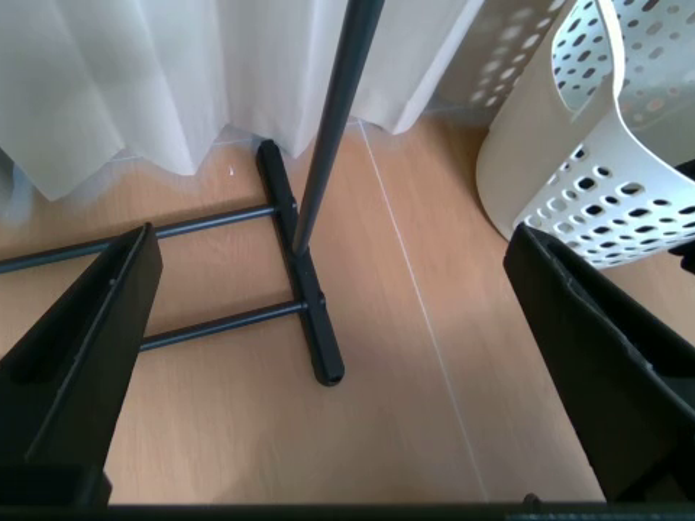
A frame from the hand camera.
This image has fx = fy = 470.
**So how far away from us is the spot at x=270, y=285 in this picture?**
Maybe 0.744 m.

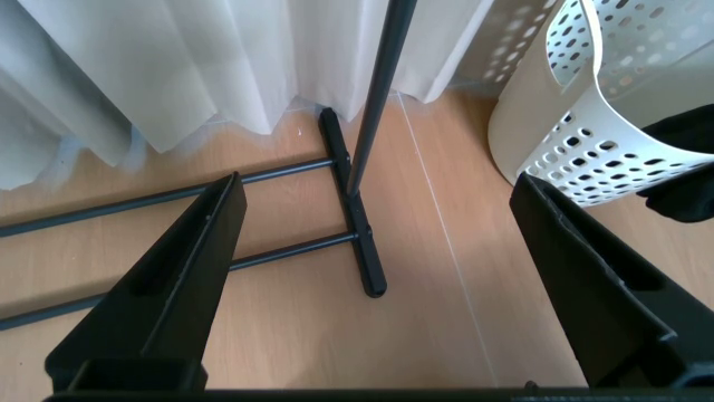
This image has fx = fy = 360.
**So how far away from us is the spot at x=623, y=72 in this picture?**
Maybe 0.805 m.

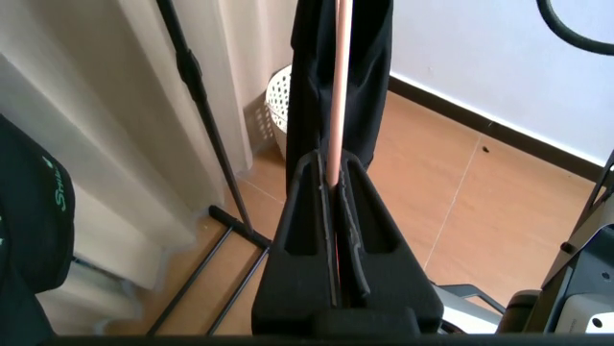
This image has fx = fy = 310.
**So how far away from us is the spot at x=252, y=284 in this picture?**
Maybe 1.124 m.

